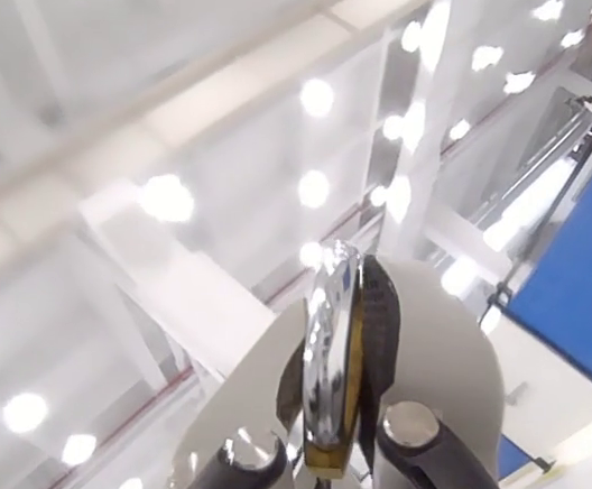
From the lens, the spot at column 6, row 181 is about 123.7 in away.
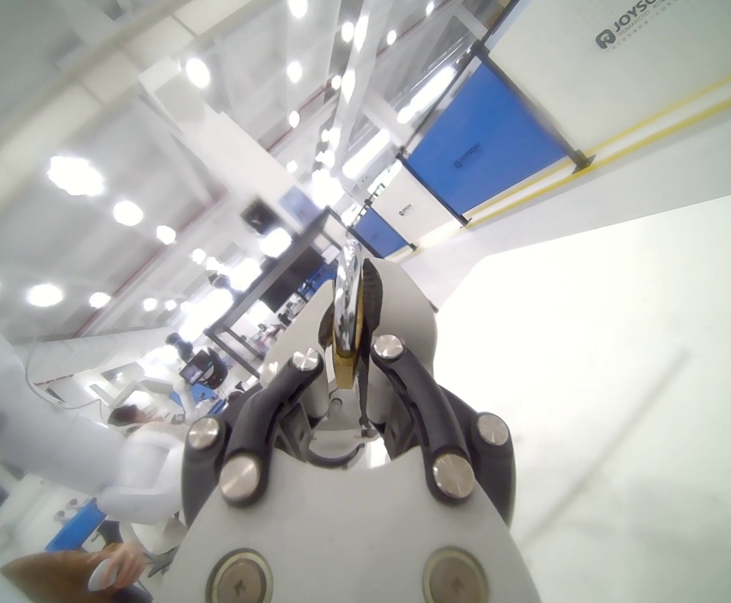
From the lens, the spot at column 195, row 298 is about 227.2 in away.
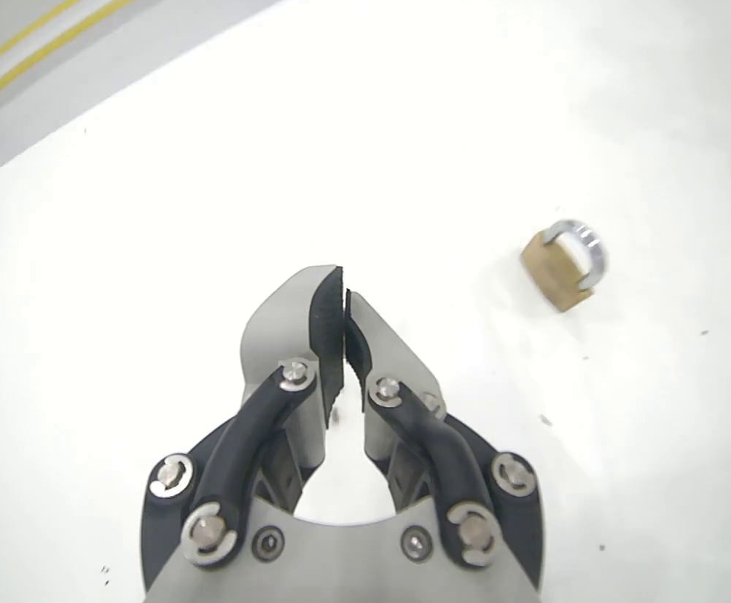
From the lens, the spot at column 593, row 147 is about 9.7 in away.
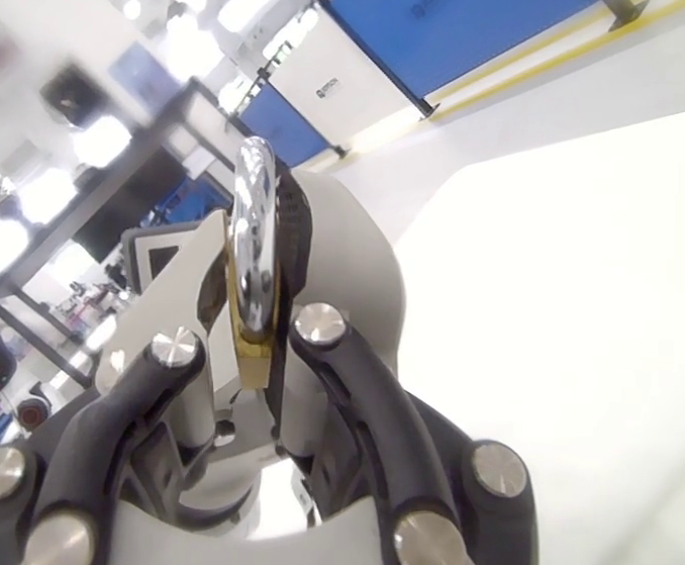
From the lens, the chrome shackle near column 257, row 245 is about 3.9 in away.
